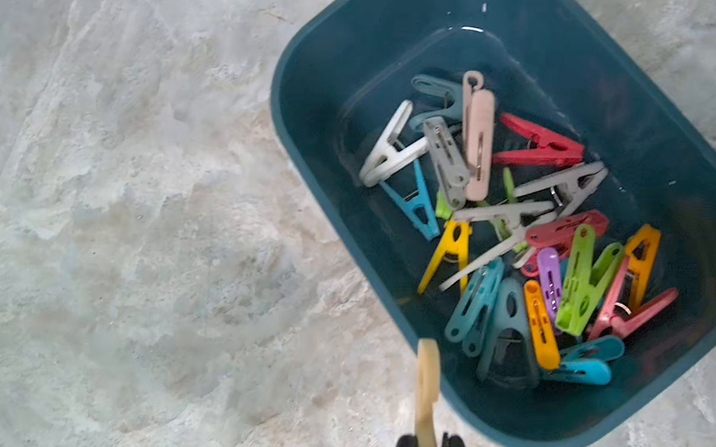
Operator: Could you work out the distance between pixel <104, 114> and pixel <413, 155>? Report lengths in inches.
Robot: Around 9.3 inches
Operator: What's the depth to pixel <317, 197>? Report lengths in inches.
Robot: Around 8.2 inches
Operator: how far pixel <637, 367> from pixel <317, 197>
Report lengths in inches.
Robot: Around 6.9 inches
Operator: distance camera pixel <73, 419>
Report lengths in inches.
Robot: Around 11.2 inches
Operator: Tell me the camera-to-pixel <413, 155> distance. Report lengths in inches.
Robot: Around 9.9 inches
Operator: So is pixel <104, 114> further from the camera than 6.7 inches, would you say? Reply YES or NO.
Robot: YES
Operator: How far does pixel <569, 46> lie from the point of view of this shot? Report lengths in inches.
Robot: Around 8.1 inches
